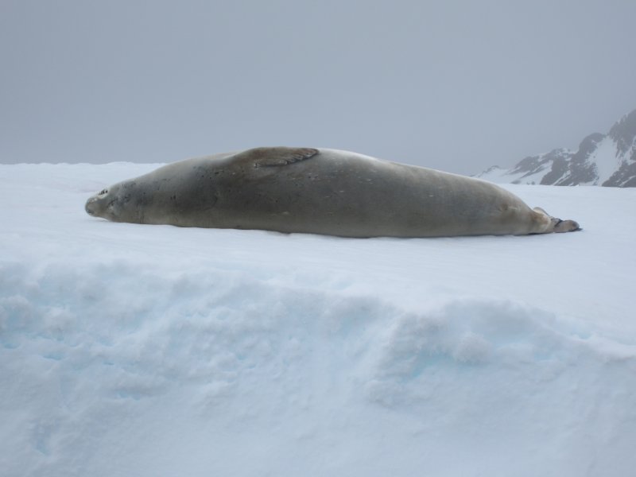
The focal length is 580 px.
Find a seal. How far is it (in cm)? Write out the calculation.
Position in the image: (319, 199)
Edges: (89, 199), (578, 226)
Size in the image = sqrt((578 - 89)**2 + (226 - 199)**2) = 490 px
Real size ~ 225.0 cm
Depth = focal length * real size / size in the image = 580 * 225.0 / 490 = 266.3 cm
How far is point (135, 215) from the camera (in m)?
2.89
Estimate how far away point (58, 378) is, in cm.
152.0
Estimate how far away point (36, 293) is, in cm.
165.5
